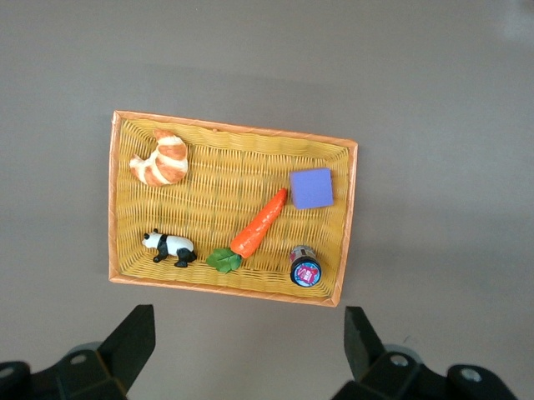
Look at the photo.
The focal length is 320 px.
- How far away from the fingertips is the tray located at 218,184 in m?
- The separation between the fingertips and the tray located at 218,184 measures 0.437m.
